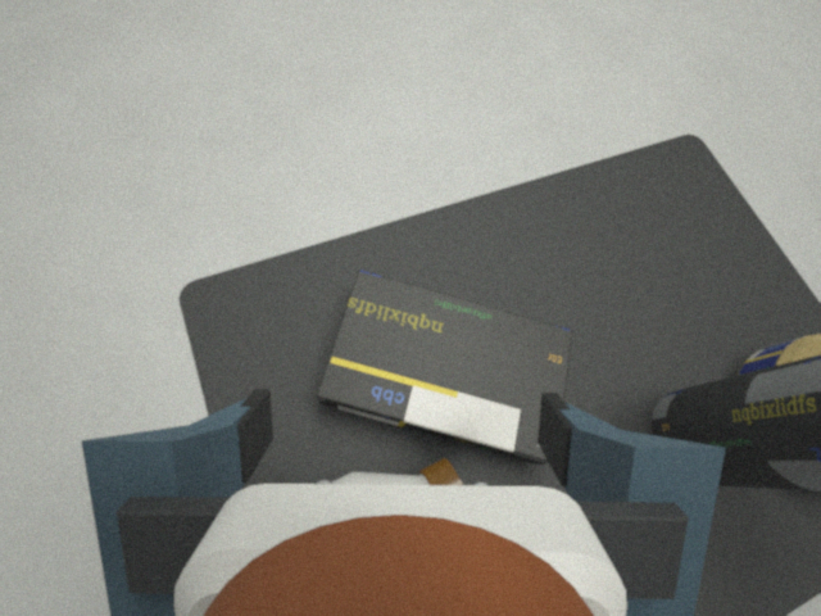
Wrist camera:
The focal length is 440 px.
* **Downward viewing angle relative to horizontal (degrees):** 69
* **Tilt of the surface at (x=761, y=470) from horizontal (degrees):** 90
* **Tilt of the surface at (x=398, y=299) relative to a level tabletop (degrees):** 0
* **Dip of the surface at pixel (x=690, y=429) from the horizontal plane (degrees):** 90
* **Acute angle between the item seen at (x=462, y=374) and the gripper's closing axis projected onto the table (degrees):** 14
